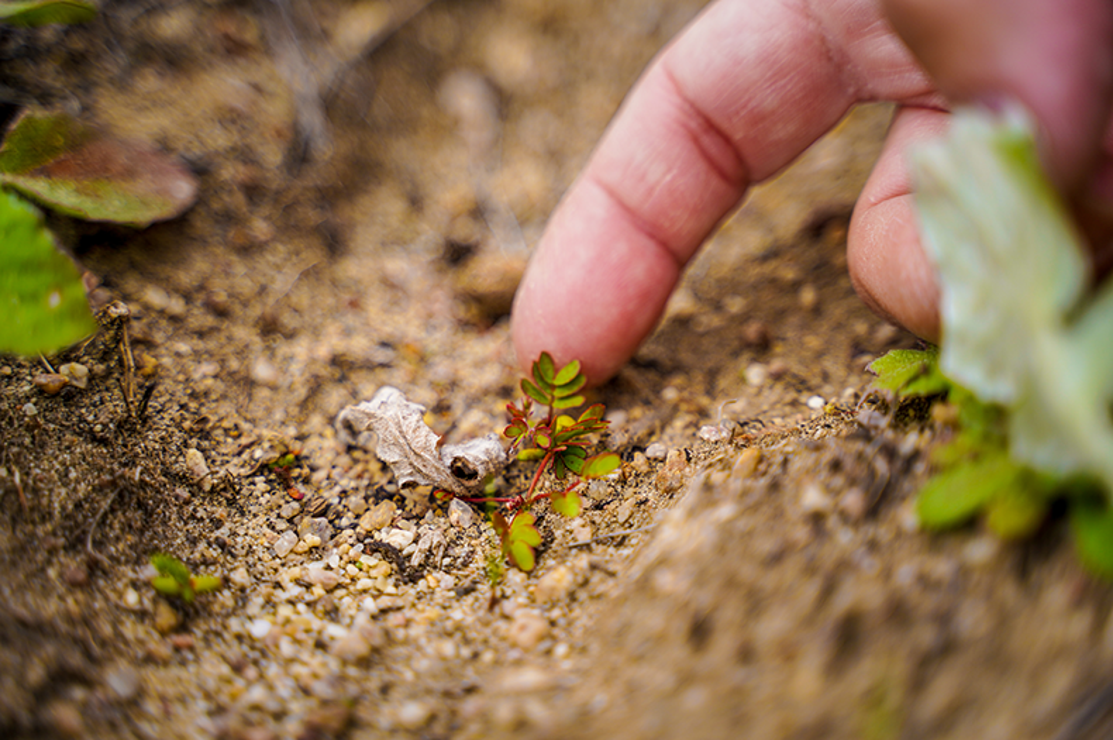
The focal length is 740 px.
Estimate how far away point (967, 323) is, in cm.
7.2
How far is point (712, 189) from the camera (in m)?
0.128
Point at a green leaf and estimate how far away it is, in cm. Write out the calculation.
Pixel: (965, 491)
Edges: (919, 516), (1015, 463)
Size in the image = √((1015 − 919)² + (516 − 463)²) = 110 px
Actual size ≈ 1.1 cm
Depth = focal length × actual size ÷ size in the image = 740 × 1.1 ÷ 110 = 7.4 cm
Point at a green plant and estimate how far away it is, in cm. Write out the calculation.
Pixel: (551, 454)
Edges: (517, 567), (574, 361)
Size in the image = √((574 − 517)² + (567 − 361)²) = 214 px
Actual size ≈ 3.2 cm
Depth = focal length × actual size ÷ size in the image = 740 × 3.2 ÷ 214 = 11.1 cm
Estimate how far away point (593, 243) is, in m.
0.126
